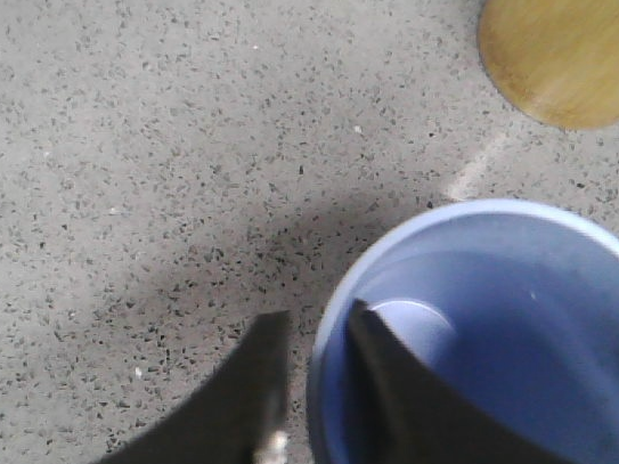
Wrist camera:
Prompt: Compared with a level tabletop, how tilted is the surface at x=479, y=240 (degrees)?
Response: 85

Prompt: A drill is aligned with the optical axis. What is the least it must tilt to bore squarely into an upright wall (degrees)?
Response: 80

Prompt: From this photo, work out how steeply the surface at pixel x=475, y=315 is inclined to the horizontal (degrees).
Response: 78

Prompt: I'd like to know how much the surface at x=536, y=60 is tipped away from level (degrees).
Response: 89

